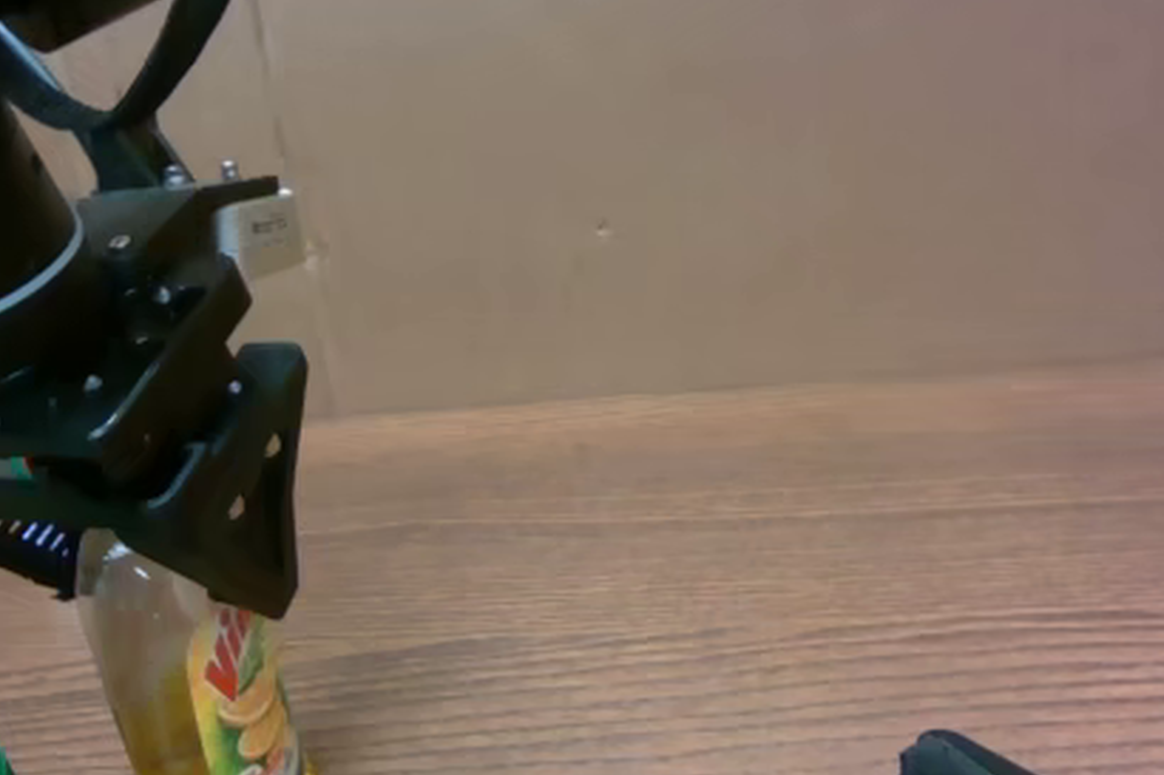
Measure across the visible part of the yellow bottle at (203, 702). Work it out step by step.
Real span ≈ 5.0 cm
Edges: (121, 731), (280, 676)
Span in the image = sqrt((280 - 121)^2 + (731 - 676)^2) = 168 px
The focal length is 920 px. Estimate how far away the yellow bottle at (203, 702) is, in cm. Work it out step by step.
Depth = focal length * real span / span in the image = 920 * 5.0 / 168 = 27.4 cm
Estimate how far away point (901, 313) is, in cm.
58.1
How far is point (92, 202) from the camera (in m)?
0.250
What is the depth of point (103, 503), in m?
0.199
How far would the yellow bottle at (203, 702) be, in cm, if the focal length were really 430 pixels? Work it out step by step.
Depth = focal length * real span / span in the image = 430 * 5.0 / 168 = 12.8 cm
